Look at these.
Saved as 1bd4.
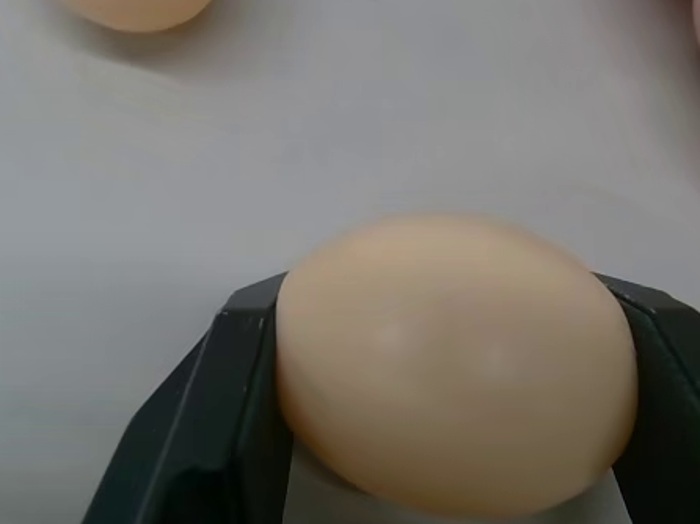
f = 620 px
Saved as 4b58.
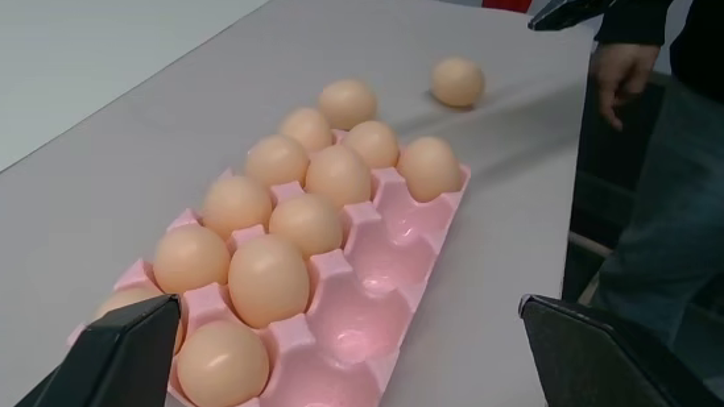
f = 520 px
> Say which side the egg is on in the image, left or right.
Left.
